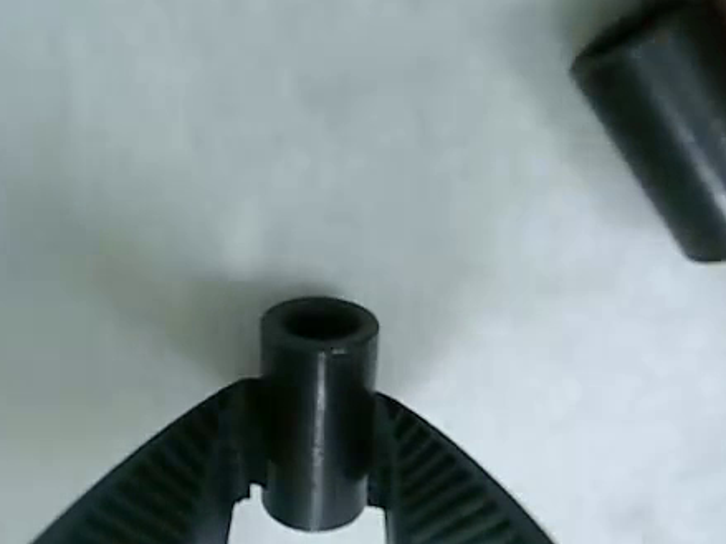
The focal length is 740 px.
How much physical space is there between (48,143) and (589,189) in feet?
0.277

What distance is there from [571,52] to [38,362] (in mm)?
101

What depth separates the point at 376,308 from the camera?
12.6 centimetres

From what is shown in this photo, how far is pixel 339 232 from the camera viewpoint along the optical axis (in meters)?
0.121

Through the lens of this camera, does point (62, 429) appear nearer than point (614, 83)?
No

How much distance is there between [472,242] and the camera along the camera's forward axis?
122mm

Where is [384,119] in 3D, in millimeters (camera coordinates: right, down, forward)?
(3, -23, 115)

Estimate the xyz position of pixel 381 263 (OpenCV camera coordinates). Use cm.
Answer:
(0.3, -0.1, 12.3)

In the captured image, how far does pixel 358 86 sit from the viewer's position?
11.3cm

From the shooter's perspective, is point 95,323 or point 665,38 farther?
point 95,323

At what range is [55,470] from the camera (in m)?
0.135

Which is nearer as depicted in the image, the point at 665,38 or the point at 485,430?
the point at 665,38

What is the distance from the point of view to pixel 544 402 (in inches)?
5.21

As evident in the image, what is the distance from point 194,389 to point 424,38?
70 mm

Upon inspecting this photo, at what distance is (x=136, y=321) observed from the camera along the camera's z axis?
12.6 centimetres

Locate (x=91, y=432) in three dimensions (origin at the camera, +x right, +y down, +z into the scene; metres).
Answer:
(-0.049, 0.029, 0.132)

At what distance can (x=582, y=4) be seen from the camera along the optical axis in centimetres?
11.0

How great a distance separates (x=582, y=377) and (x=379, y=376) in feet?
0.116

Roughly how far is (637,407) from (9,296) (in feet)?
0.361

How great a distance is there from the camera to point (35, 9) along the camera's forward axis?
0.108m
